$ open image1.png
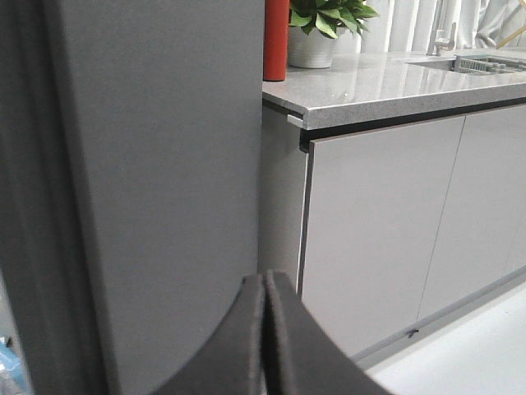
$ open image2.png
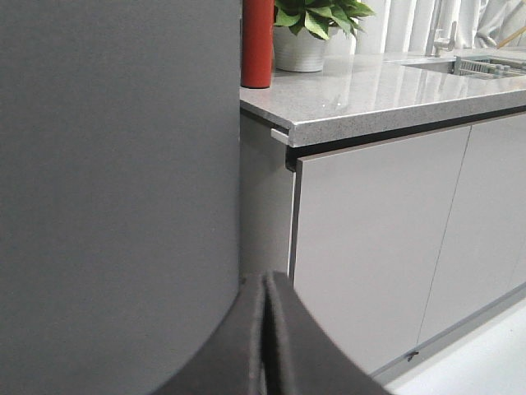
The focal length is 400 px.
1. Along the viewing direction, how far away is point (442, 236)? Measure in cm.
About 102.9cm.
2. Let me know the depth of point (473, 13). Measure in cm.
About 180.6cm.
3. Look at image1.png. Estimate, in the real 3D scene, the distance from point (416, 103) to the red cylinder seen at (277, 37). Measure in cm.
About 35.2cm.
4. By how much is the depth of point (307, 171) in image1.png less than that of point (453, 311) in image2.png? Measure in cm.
39.3cm.
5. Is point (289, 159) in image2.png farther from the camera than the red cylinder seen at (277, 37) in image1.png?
Nope.
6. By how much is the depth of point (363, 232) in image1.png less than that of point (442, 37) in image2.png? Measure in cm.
56.9cm.
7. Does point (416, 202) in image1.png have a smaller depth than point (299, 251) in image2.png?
Nope.
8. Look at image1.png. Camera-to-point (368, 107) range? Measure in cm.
About 82.0cm.
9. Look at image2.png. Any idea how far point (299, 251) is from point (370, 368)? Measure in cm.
About 51.8cm.
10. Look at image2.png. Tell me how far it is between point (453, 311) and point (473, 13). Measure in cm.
About 133.6cm.
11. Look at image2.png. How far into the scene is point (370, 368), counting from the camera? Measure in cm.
About 107.1cm.
